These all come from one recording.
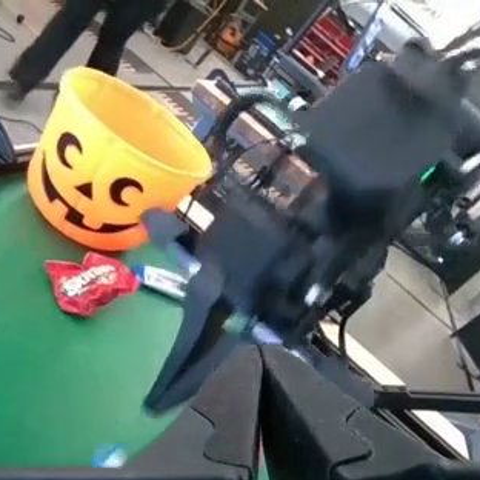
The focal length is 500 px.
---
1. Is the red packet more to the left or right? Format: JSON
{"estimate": "left"}
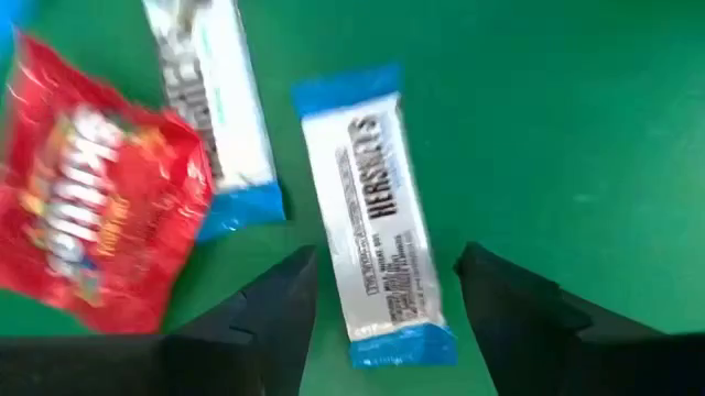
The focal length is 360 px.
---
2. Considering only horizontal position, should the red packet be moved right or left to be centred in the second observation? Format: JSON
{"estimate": "right"}
